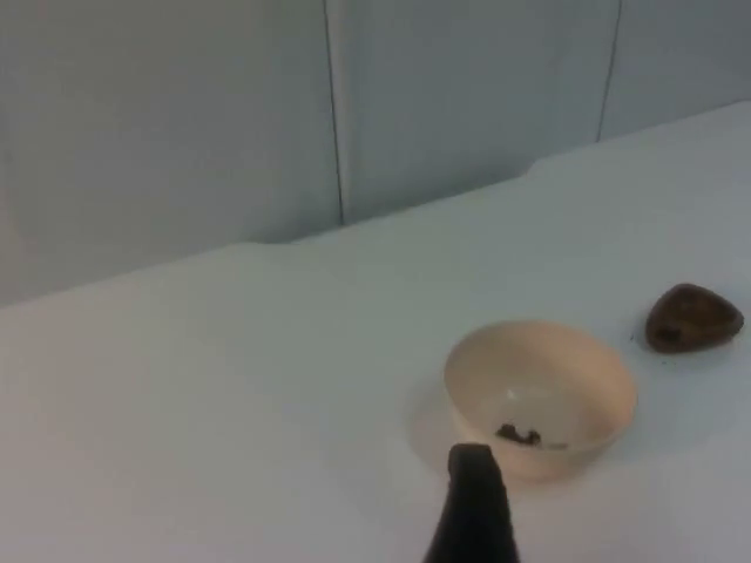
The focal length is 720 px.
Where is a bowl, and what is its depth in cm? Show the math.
Location: (541, 378)
Edges: (476, 330), (599, 453)
Apparent span = sqrt((599 - 476)**2 + (453 - 330)**2) = 174 px
Physical span ~ 14.2 cm
Depth = focal length * physical span / apparent span = 720 * 14.2 / 174 = 58.8 cm
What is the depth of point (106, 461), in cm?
58.5
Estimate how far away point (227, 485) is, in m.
0.564
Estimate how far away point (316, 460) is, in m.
0.582
